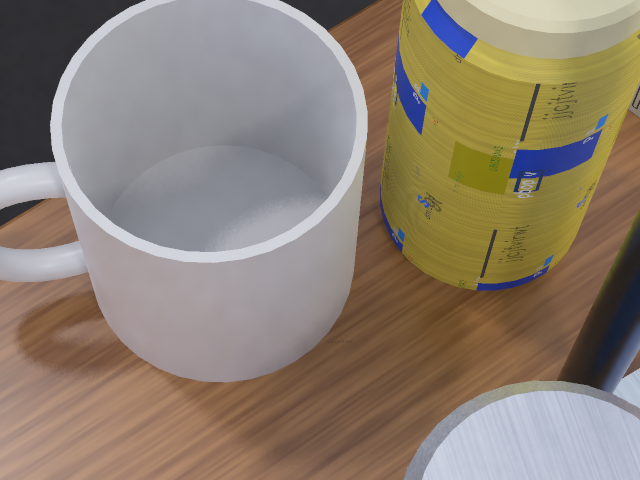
what depth is the spot at [187, 230] at
(Unit: inches)

18.8

If you measured from the camera, how much farther would the spot at [258, 43] be than the spot at [591, 36] (inches)?

3.5

Next, the distance between the spot at [65, 47] and the spot at [591, 36]. (Unit: inches)

25.4

Say how far the spot at [514, 32] is from the spot at [44, 95]. (Unit: inches)

26.3

